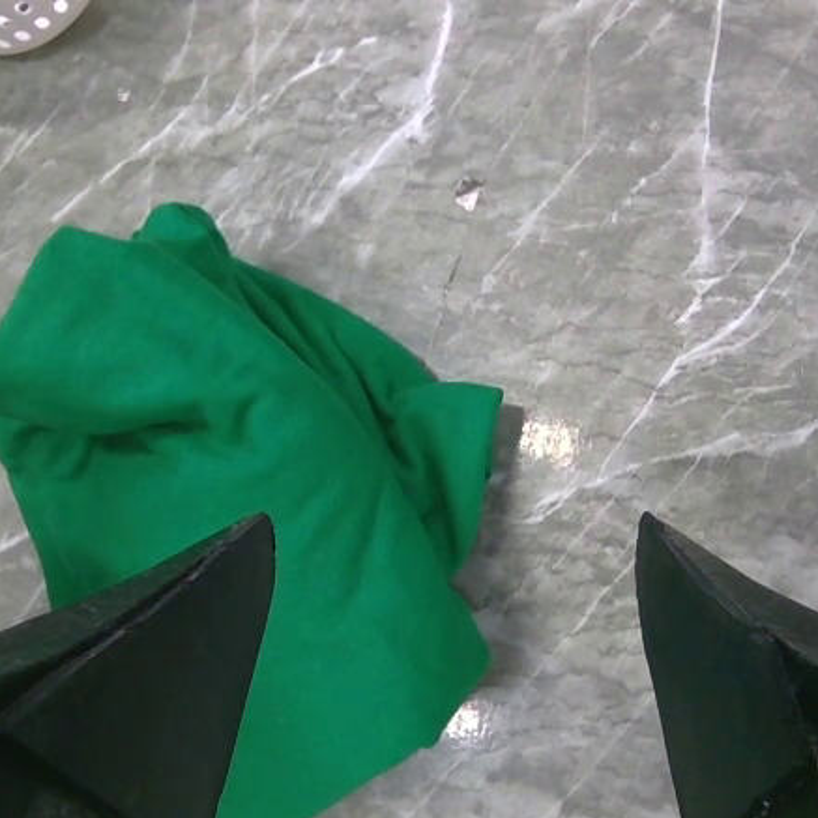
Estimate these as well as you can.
Query: Does sliding the green cloth at (169, 394) across to the basket at (36, 27) bring it closer to the camera or take it farther from the camera?
Result: farther
Query: Is the green cloth at (169, 394) positioned on the right or on the left of the basket at (36, 27), as seen in the image?
Result: right
Query: To be placed on the basket at (36, 27), does the green cloth at (169, 394) have to go down or up in the frame?
Result: up
